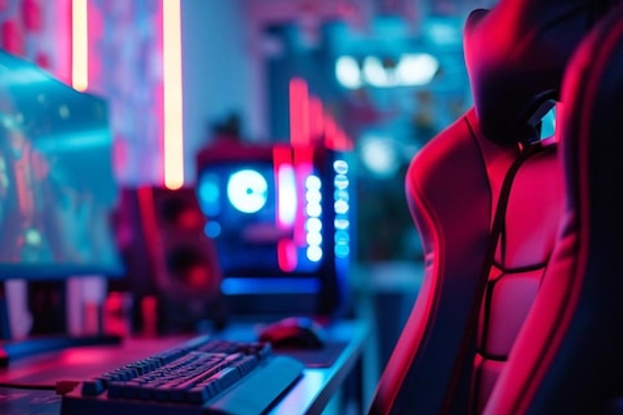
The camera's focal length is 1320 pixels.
the monitor stand at pixel x=0, y=328–the point at x=179, y=252 distance (m): 0.6
closer: the monitor stand or the point at x=619, y=267: point at x=619, y=267
farther item, the computer mouse vs the keyboard: computer mouse
measured depth of the point at x=9, y=122 (m): 1.9
